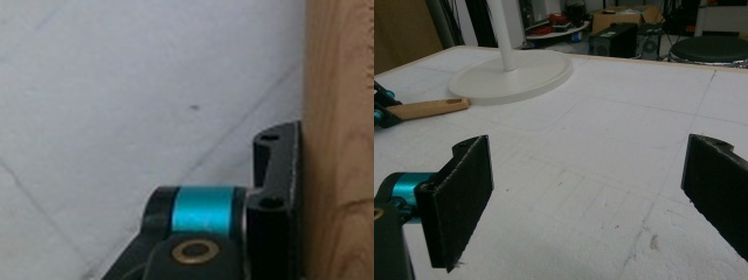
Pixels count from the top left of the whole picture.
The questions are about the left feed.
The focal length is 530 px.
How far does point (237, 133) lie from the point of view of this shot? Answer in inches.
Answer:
4 inches
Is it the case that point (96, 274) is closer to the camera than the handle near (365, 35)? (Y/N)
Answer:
N
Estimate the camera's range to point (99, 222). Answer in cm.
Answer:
12 centimetres
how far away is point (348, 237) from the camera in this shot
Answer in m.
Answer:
0.08 metres
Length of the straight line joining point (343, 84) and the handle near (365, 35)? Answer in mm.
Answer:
8 millimetres
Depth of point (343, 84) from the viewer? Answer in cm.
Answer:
8 centimetres
